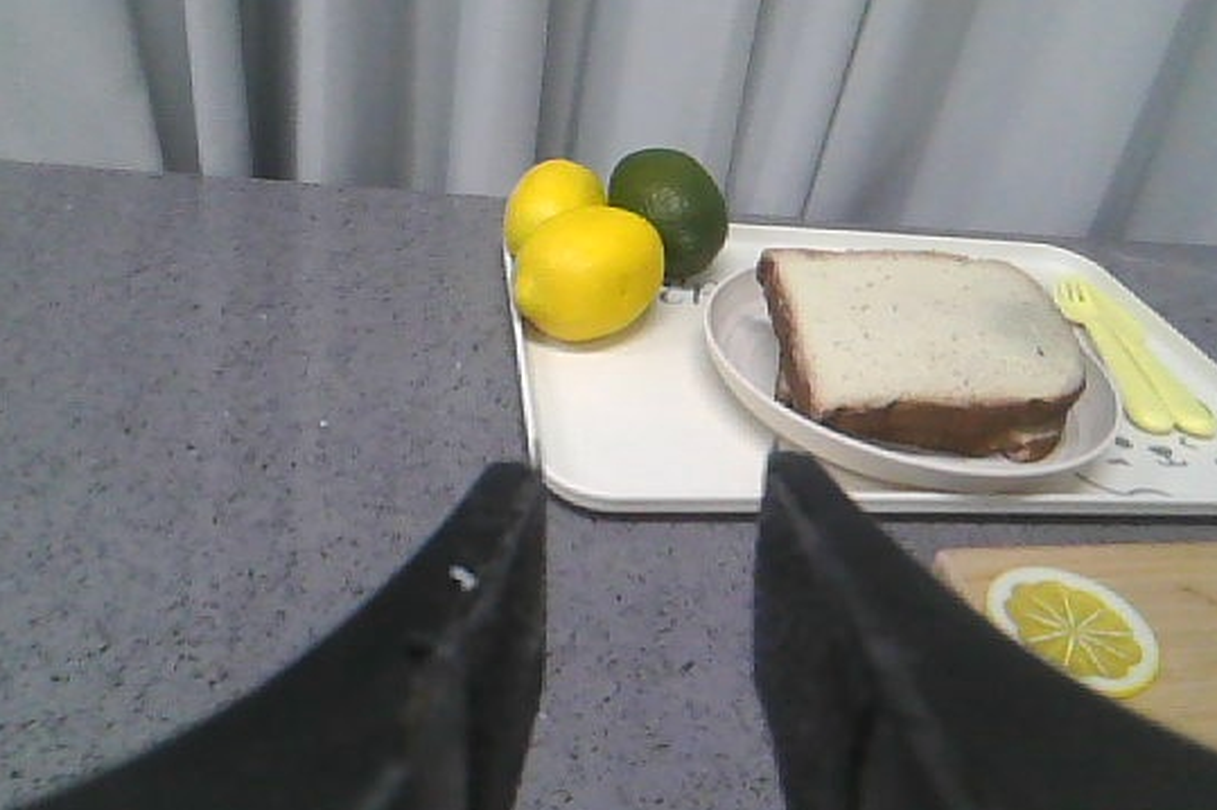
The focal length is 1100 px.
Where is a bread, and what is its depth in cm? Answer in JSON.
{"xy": [940, 353], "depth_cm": 49.6}
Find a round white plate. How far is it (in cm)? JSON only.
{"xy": [739, 326], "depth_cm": 57.7}
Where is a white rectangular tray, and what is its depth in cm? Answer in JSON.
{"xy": [637, 432], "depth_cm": 48.7}
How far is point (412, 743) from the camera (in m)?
0.066
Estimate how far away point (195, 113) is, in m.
0.669
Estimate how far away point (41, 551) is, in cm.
38.1
